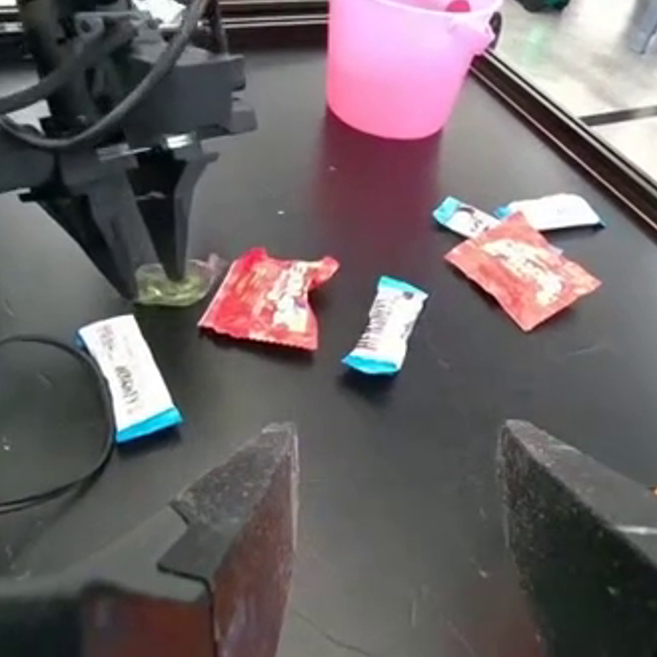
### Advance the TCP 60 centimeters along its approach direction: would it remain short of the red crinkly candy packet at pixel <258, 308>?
no

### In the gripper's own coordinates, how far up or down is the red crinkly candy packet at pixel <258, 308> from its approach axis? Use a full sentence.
For the arm to point straight at the red crinkly candy packet at pixel <258, 308>, its up/down shift in the gripper frame is 6.5 centimeters down.

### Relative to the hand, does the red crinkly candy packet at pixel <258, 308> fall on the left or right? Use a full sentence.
With respect to the fingers, the red crinkly candy packet at pixel <258, 308> is located on the left.

